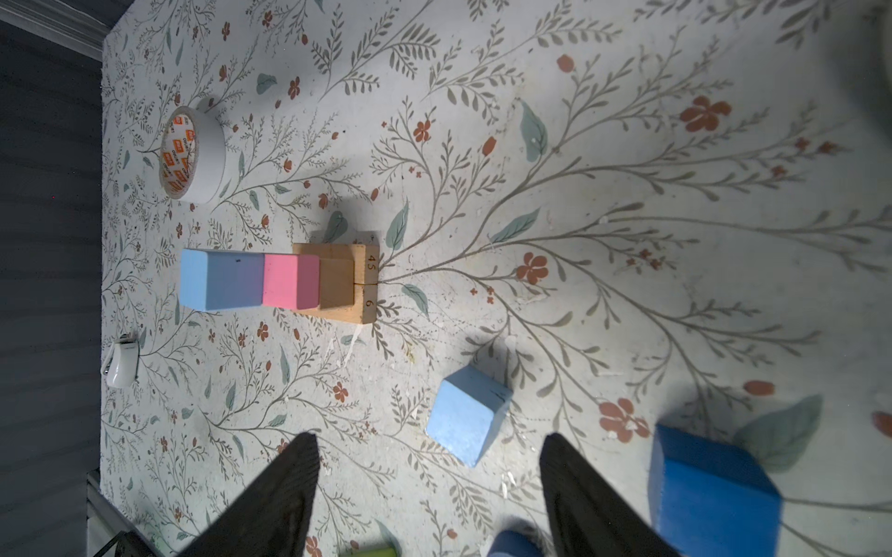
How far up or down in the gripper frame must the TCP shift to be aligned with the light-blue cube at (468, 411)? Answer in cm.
Move the gripper 3.4 cm down.
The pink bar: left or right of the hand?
I'm going with left.
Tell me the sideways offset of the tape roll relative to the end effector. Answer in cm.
It comes to 22.2 cm left.
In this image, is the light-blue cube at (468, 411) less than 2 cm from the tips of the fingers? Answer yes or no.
No
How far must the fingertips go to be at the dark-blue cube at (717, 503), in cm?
It measures 9.8 cm.
